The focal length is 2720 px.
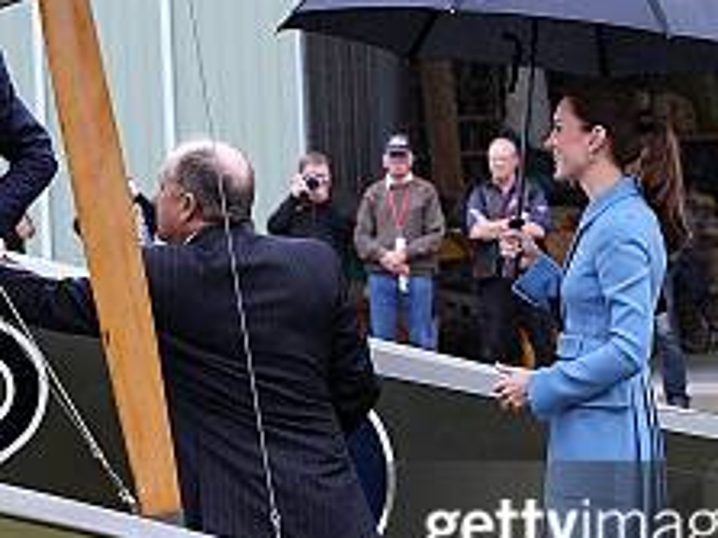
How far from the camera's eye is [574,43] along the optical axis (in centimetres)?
736

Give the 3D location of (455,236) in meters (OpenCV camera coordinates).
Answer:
(0.79, -0.26, 22.39)

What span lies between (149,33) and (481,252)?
411 cm

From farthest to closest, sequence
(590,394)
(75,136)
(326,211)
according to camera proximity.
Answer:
(326,211) > (590,394) > (75,136)

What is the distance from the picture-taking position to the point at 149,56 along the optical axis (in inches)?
809

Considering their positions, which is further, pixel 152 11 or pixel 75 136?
pixel 152 11

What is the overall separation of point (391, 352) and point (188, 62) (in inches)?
556

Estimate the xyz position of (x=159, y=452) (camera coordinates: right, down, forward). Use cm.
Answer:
(-36, 33, 490)

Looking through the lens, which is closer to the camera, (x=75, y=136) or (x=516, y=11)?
(x=75, y=136)

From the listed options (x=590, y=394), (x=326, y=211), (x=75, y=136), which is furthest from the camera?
(x=326, y=211)

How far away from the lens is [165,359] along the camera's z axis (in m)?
5.58

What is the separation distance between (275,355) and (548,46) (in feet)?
7.04

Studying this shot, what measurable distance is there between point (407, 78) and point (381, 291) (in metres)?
6.74

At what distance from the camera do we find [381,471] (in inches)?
255

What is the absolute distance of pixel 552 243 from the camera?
71.5 feet

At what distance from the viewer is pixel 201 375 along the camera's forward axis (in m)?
5.57

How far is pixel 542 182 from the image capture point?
22325 mm

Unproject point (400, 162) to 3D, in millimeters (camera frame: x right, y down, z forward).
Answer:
(285, -726, 18706)

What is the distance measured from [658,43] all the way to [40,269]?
6.48 ft

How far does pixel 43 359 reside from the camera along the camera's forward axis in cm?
583

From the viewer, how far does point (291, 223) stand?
1819cm

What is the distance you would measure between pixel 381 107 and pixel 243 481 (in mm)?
19238
